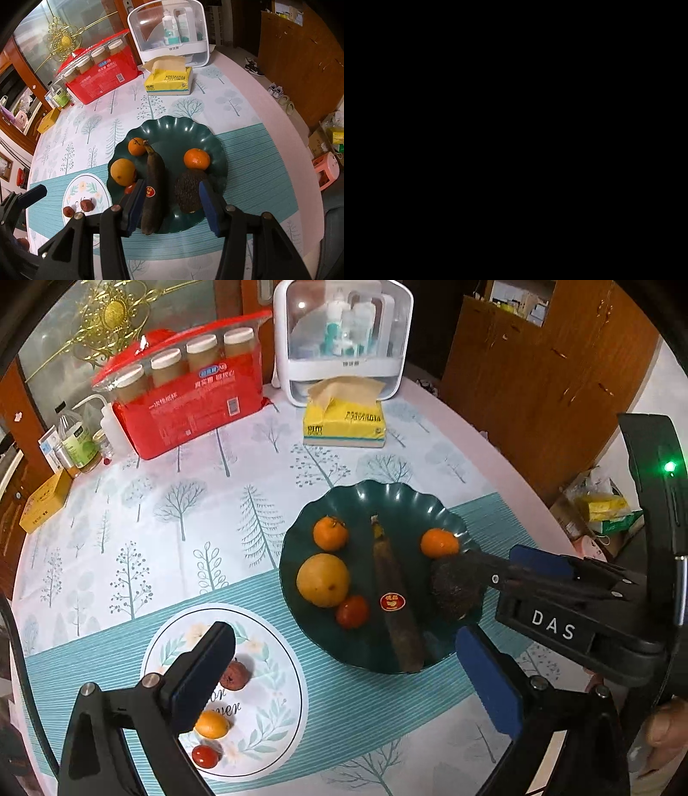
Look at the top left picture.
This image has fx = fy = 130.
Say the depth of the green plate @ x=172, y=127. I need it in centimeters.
29.1 centimeters.
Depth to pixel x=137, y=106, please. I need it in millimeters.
The camera is 377 millimeters from pixel x=137, y=106.
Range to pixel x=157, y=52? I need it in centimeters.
The camera is 35.3 centimeters from pixel x=157, y=52.
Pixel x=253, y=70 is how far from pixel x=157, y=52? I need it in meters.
About 1.882 meters, straight-line.
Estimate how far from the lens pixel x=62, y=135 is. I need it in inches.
Approximately 16.3 inches.
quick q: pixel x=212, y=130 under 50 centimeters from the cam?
yes
